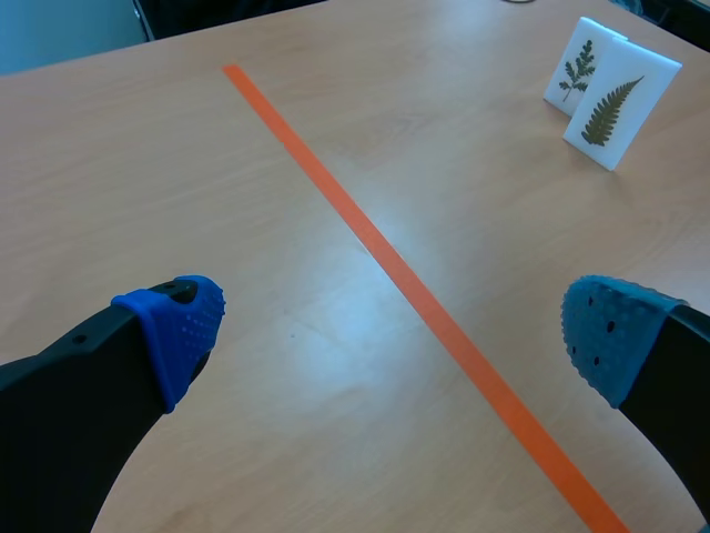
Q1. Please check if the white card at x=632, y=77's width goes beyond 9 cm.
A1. no

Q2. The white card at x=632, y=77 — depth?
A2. 38.1 cm

